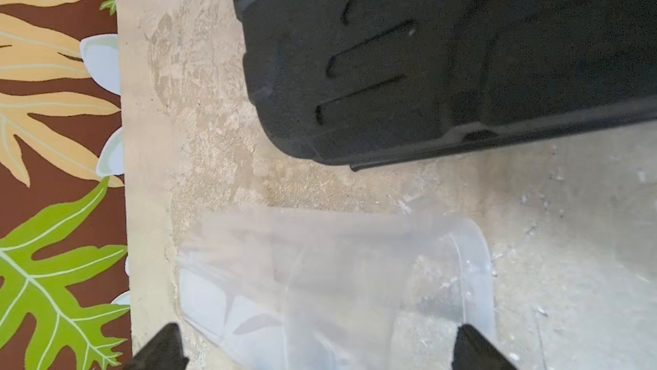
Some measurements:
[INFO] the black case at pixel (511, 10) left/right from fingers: 4.1 cm right
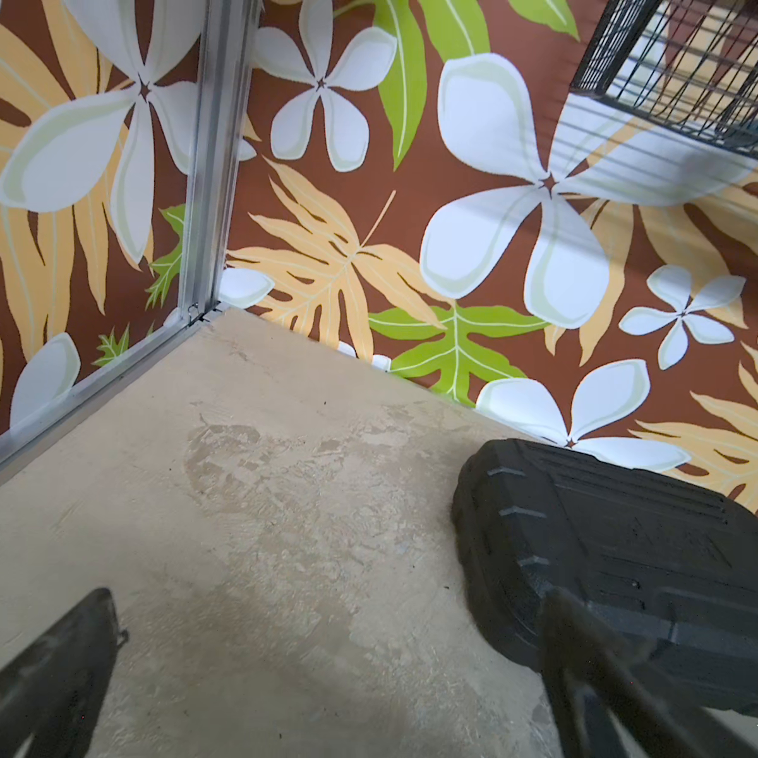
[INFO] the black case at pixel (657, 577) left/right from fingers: 19.3 cm right
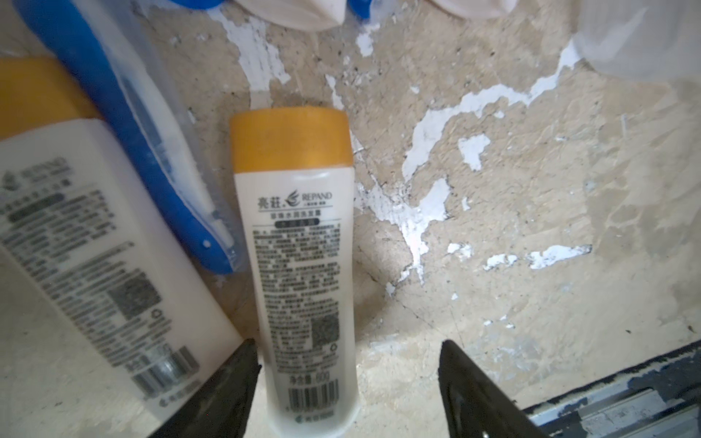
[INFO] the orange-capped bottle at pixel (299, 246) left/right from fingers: 1.6 cm left
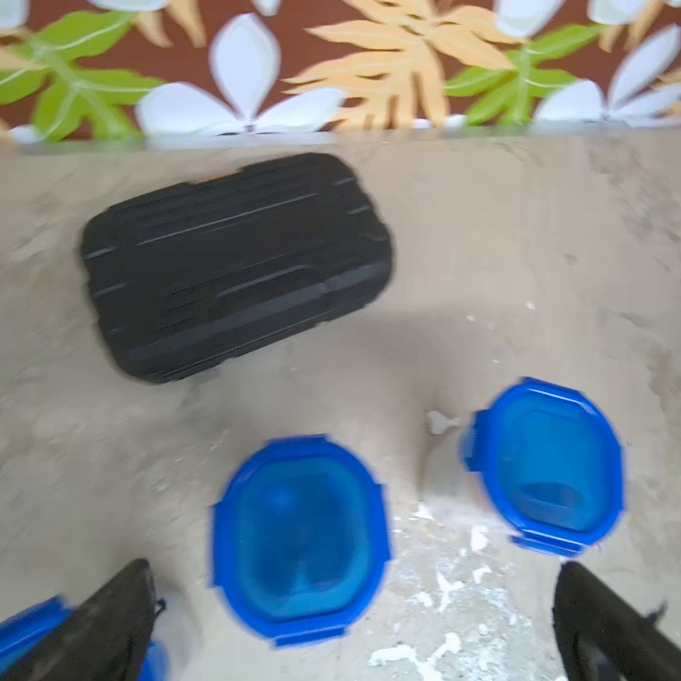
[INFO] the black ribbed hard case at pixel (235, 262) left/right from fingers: 9.4 cm left
